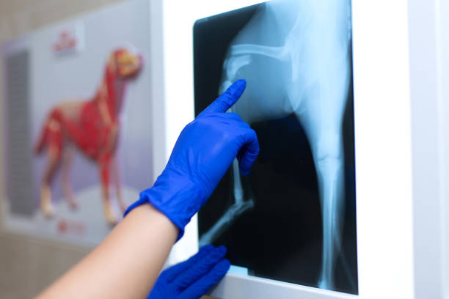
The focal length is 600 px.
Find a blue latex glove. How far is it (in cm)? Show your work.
Pixel: (202, 159)
Opposite edges: (163, 212), (245, 81)
Apparent size = sqrt((245 - 163)^2 + (212 - 81)^2) = 155 px
Real size: about 20.0 cm
Distance = focal length * real size / apparent size = 600 * 20.0 / 155 = 77.4 cm
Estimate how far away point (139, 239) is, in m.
0.725
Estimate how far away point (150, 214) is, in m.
0.737
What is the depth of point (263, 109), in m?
0.867
